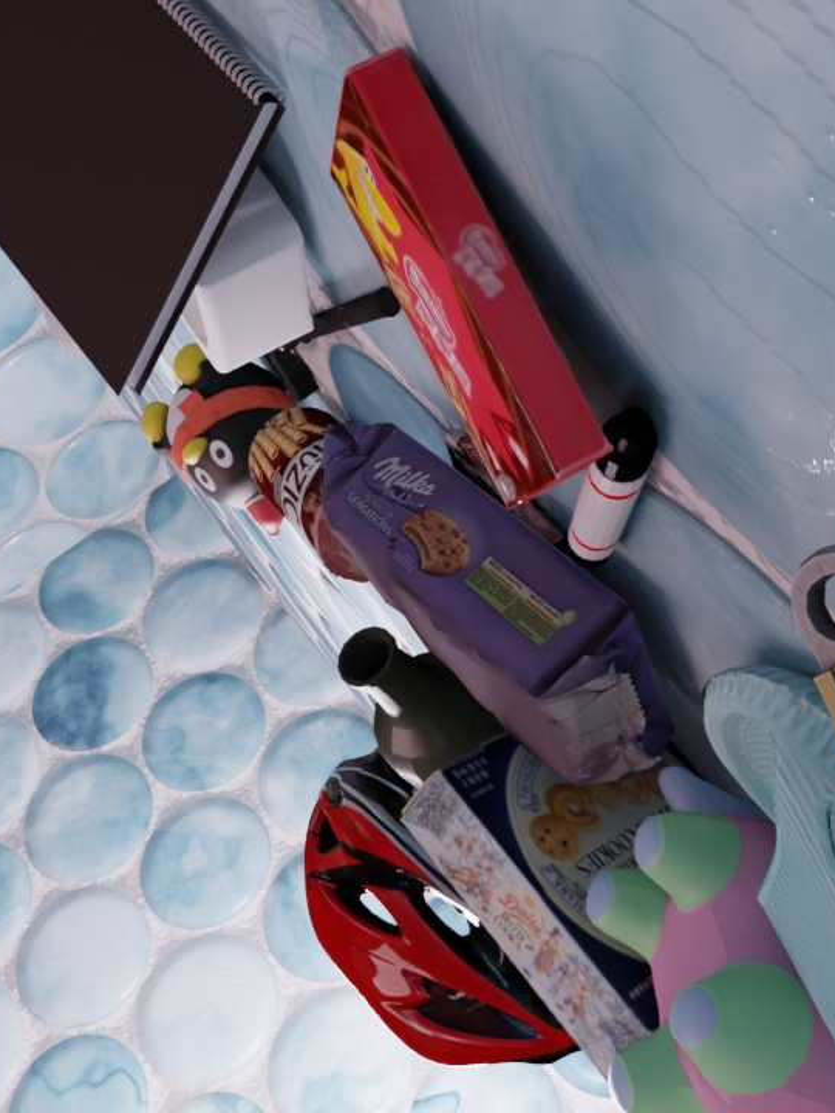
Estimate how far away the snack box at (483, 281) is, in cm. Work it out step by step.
Edge pixels: (346, 72), (562, 482)
Actual span ≈ 14.7 cm
Apparent span = √((562 − 346)² + (482 − 72)²) = 463 px
Focal length ≈ 1420 px
Depth = focal length × actual span / apparent span = 1420 × 14.7 / 463 = 45.1 cm
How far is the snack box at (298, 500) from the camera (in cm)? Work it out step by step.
Edge pixels: (301, 406), (332, 573)
Actual span ≈ 10.4 cm
Apparent span = √((332 − 301)² + (573 − 406)²) = 170 px
Depth = focal length × actual span / apparent span = 1420 × 10.4 / 170 = 86.9 cm
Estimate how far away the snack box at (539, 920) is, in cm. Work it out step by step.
Edge pixels: (601, 783), (601, 1072)
Actual span ≈ 13.1 cm
Apparent span = 1072 − 783 = 289 px
Depth = focal length × actual span / apparent span = 1420 × 13.1 / 289 = 64.4 cm
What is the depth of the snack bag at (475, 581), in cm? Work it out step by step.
Edge pixels: (327, 430), (660, 764)
Actual span ≈ 20.8 cm
Apparent span = √((660 − 327)² + (764 − 430)²) = 472 px
Depth = focal length × actual span / apparent span = 1420 × 20.8 / 472 = 62.6 cm
